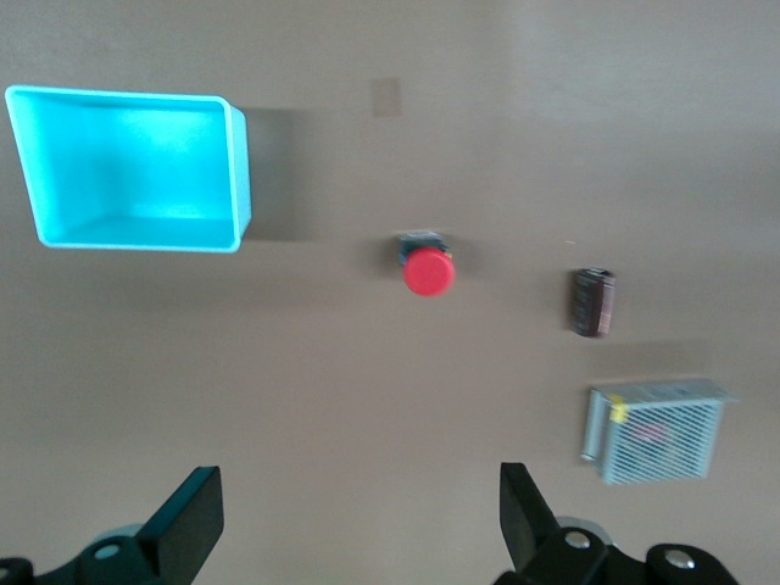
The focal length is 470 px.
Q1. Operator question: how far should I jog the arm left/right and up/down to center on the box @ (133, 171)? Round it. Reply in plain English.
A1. Move the gripper 8 inches to the left and 6 inches up.

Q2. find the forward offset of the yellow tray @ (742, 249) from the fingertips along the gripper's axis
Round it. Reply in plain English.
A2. No yellow tray in view, so I can't say.

